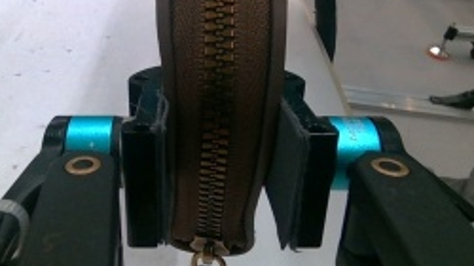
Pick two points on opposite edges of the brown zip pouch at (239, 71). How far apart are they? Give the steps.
Real size ≈ 2.6 cm
Edge pixels: (162, 71), (283, 71)
Size in the image = 283 - 162 = 121 px
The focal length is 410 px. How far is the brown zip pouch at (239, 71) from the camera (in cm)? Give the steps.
Depth = focal length · real size / size in the image = 410 · 2.6 / 121 = 8.8 cm
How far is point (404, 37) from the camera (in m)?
1.592
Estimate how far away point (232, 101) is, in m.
0.087
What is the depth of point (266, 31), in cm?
8.5
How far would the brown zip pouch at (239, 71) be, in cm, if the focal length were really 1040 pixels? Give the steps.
Depth = focal length · real size / size in the image = 1040 · 2.6 / 121 = 22.3 cm
